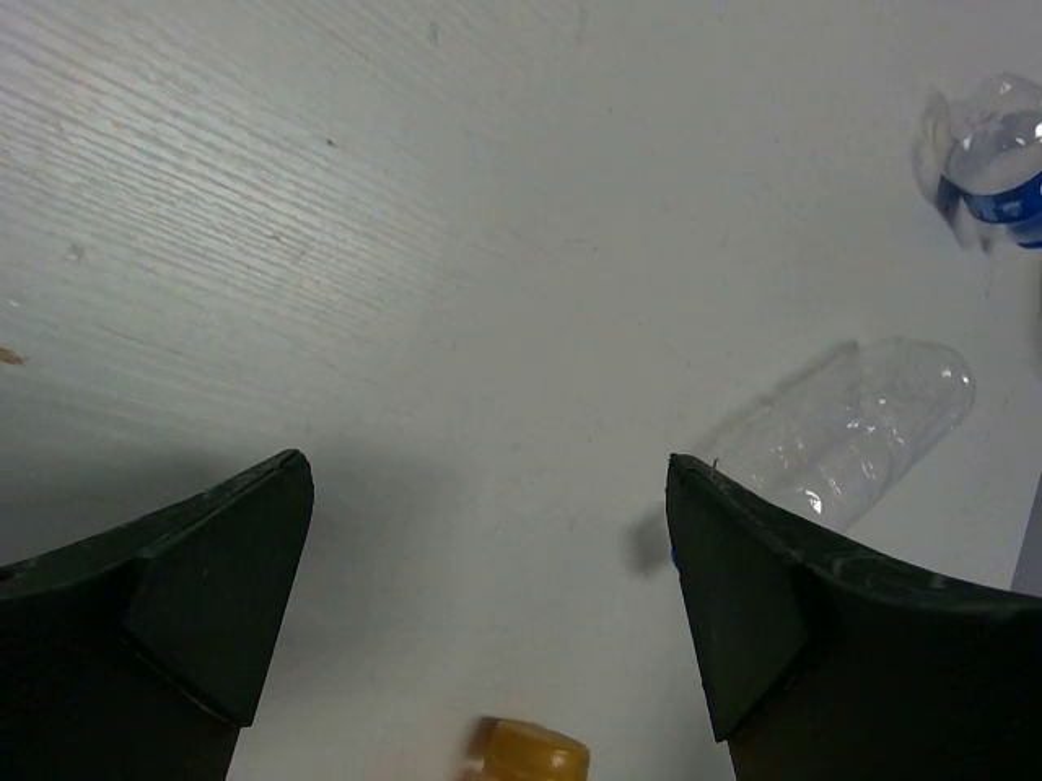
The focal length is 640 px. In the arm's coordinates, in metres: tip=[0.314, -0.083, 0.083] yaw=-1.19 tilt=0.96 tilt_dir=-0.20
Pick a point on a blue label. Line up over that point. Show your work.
Blue label: at (1018, 204)
Going straight down, the gripper lands at: (354, 424)
Error right in the image ≈ 0.429 m
Error up in the image ≈ 0.106 m
Image right, in the arm's axes = (cos(yaw), sin(yaw)) = (cos(-1.19), sin(-1.19)) = (0.372, -0.928)
Image up, in the arm's axes = (-sin(yaw), cos(yaw)) = (0.928, 0.372)
Move = error right × image right + error up × image up = 0.429 × (0.372, -0.928) + 0.106 × (0.928, 0.372) = (0.258, -0.359) m
Goal = tip + move = (0.314, -0.083) + (0.258, -0.359) = (0.572, -0.442) m
Distance to move = √(0.258² + (-0.359)²) = 0.442 m
Lined up before the move (within 0.02 m)? 0.442 ≥ 0.02, so no
